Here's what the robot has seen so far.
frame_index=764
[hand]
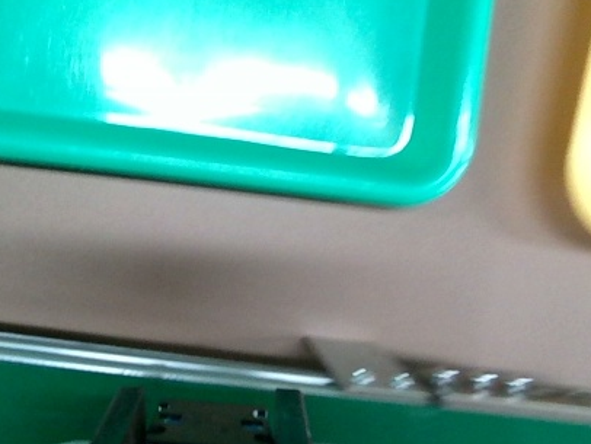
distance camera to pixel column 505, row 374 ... 11.1 inches.
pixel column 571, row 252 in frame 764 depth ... 11.1 inches.
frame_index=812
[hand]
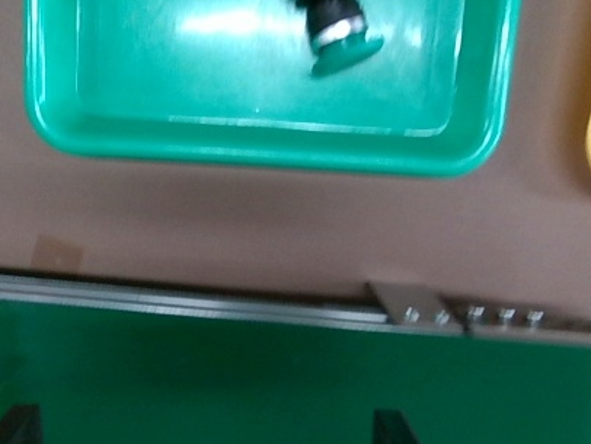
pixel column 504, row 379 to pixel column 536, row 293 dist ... 3.3 inches.
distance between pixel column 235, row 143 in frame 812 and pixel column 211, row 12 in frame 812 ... 2.9 inches.
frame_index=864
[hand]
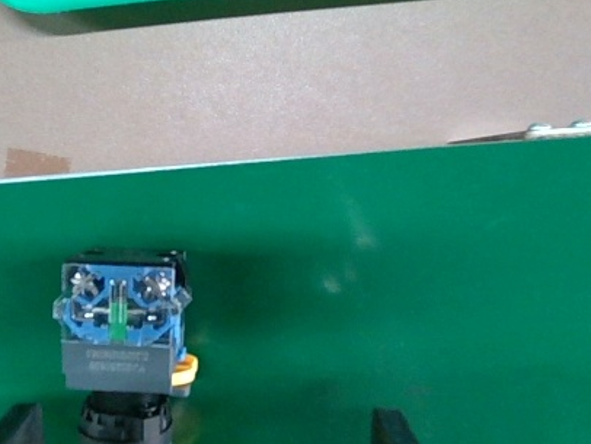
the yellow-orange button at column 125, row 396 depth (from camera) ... 6.2 inches.
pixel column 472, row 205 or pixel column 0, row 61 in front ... Pixel column 472, row 205.
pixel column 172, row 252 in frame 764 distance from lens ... 10.1 inches.
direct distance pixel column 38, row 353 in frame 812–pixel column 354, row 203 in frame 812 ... 7.4 inches.
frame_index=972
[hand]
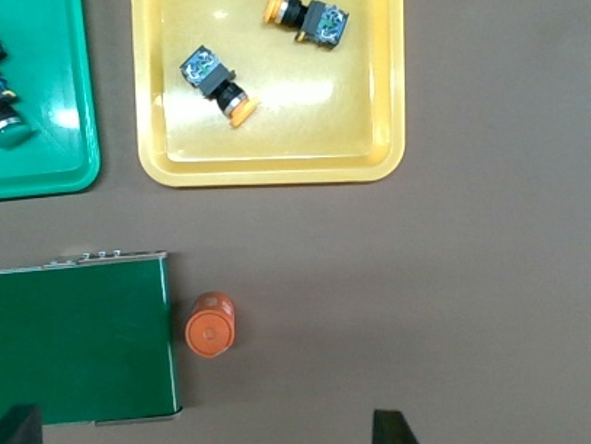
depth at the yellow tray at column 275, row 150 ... 23.0 inches.
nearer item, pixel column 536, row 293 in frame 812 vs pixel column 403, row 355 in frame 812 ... Pixel column 403, row 355 in frame 812.
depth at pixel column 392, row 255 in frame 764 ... 10.7 inches.
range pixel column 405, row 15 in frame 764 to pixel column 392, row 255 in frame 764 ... 4.4 inches.
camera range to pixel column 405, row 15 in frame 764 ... 10.3 inches.
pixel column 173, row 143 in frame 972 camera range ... 22.5 inches.
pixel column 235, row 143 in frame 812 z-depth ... 11.9 inches.
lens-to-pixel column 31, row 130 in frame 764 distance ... 9.0 inches.
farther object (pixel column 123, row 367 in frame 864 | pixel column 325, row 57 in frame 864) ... Pixel column 325, row 57 in frame 864.
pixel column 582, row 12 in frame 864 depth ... 10.1 inches.
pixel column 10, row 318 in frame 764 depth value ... 9.8 inches.
